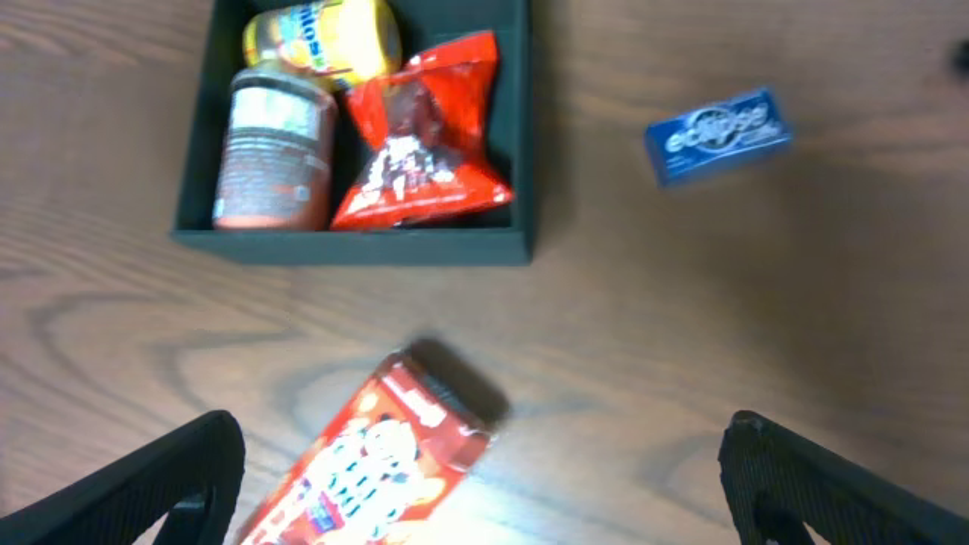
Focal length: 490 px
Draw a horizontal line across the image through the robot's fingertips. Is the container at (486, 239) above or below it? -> In the image, the container at (486, 239) is above the robot's fingertips.
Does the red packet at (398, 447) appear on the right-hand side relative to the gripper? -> no
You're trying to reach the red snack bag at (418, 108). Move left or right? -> Pretty sure it's left.
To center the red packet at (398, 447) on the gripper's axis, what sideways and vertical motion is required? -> In the gripper's frame, pointing the fingers straight at the red packet at (398, 447) calls for a shift of 4.4 centimetres left and 12.5 centimetres down.
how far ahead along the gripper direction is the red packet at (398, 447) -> Approximately 12.8 centimetres.
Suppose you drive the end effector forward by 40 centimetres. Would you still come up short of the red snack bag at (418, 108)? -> no
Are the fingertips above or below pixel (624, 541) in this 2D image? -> In the 2D image, the fingertips are above pixel (624, 541).
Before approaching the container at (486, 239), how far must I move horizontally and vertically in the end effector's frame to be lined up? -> To center the container at (486, 239) on the tool axis, the gripper moves 0.2 centimetres right and 2.0 centimetres down.
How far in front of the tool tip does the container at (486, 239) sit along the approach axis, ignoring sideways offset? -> The container at (486, 239): 16.6 centimetres.
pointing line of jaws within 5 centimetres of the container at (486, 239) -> yes
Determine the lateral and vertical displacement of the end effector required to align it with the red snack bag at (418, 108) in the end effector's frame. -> It's 3.8 centimetres left and 3.7 centimetres up in the gripper's frame.
